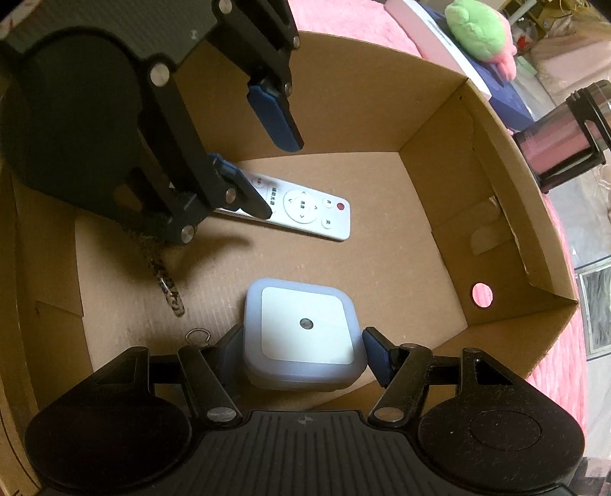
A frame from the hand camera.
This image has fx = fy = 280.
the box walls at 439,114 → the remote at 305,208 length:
15.8 centimetres
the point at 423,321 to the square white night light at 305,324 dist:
14.2 centimetres
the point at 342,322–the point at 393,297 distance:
10.6 centimetres
